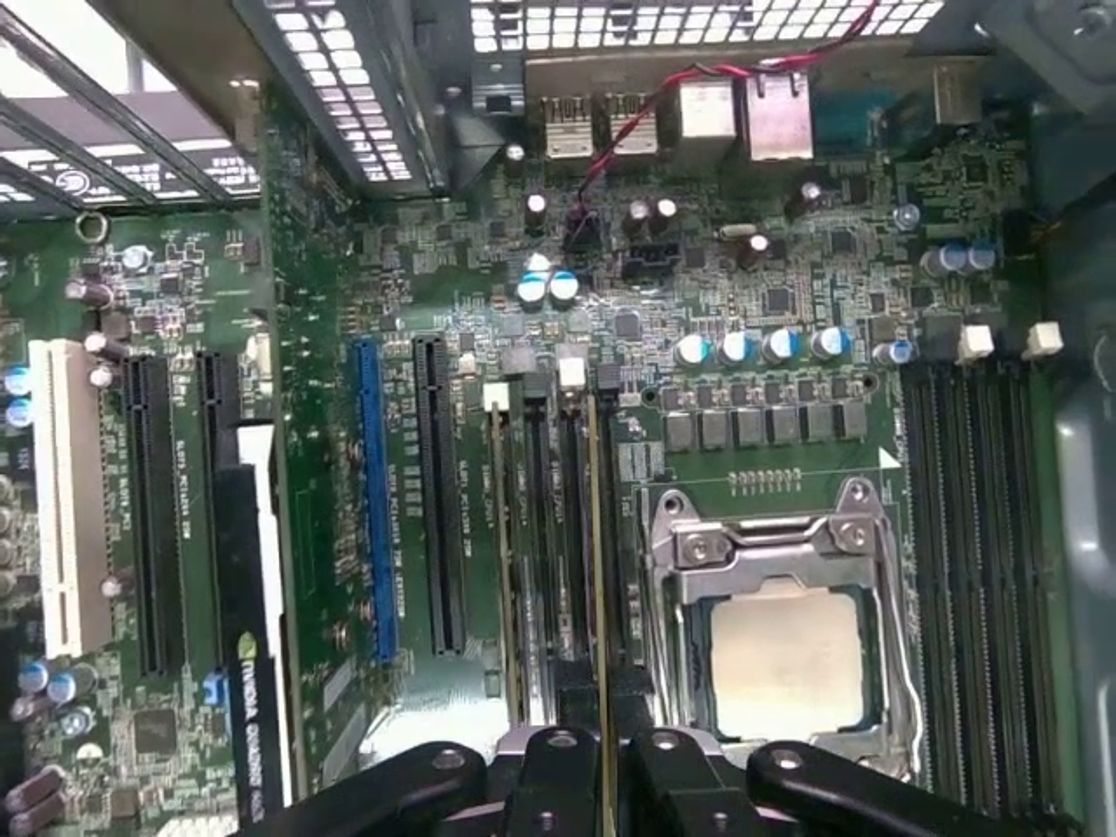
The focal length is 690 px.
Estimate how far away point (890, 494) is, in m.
0.207
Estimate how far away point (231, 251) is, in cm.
20.1
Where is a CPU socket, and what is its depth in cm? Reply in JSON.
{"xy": [785, 637], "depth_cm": 19.8}
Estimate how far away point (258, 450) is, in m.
0.135
